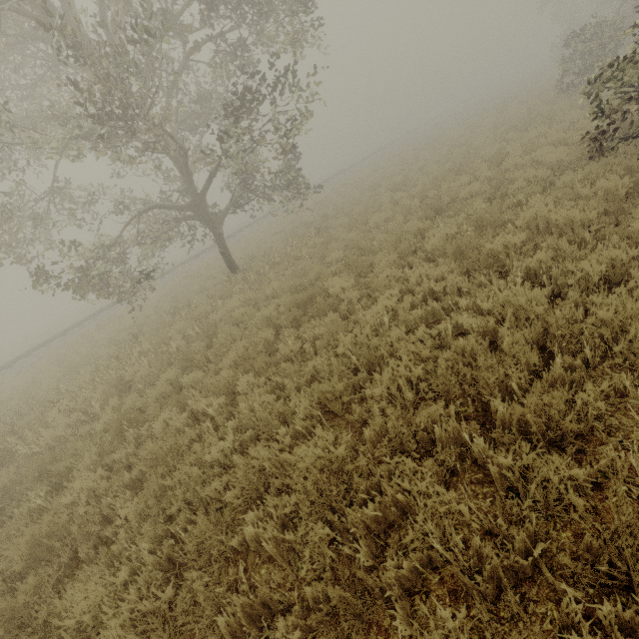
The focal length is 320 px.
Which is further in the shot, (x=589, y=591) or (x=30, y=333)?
(x=30, y=333)

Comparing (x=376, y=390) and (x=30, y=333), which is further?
(x=30, y=333)

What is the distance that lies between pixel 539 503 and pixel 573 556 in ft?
1.11

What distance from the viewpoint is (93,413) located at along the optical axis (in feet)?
24.6

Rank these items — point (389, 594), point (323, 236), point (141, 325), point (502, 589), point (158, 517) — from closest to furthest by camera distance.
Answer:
point (502, 589) → point (389, 594) → point (158, 517) → point (323, 236) → point (141, 325)

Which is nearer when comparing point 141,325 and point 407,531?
point 407,531

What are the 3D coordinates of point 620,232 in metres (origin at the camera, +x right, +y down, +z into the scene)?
(4.33, -1.26, 4.59)

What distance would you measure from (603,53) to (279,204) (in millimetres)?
16174

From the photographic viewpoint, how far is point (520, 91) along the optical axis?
29031mm

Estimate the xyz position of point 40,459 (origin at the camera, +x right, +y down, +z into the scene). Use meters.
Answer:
(-5.81, 2.92, 6.66)

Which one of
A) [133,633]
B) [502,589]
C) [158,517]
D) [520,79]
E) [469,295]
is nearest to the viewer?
[502,589]

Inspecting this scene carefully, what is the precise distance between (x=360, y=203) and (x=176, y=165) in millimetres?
8390

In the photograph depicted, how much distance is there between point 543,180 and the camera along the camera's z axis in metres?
8.01

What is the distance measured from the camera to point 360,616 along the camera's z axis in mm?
2402

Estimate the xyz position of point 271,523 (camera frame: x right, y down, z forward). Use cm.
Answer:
(-46, 195, 305)

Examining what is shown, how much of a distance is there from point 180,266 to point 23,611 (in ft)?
78.2

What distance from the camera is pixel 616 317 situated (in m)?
3.39

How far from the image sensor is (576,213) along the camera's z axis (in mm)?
5070

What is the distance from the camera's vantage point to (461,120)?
93.9 feet

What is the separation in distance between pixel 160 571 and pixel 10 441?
7552mm

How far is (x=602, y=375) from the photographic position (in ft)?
10.6
